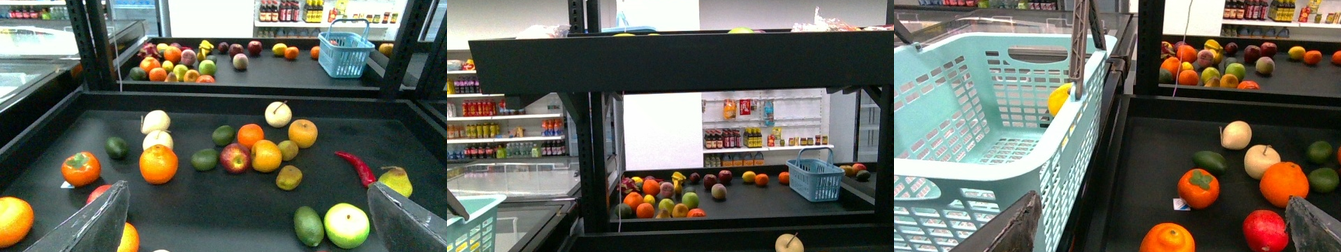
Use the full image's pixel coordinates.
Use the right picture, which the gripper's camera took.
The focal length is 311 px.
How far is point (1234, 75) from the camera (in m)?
1.29
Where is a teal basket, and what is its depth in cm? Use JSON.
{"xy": [981, 113], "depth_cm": 56.1}
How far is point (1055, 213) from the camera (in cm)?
32.3
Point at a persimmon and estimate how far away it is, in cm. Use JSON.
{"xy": [1198, 188], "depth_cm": 63.4}
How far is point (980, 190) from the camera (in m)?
0.21
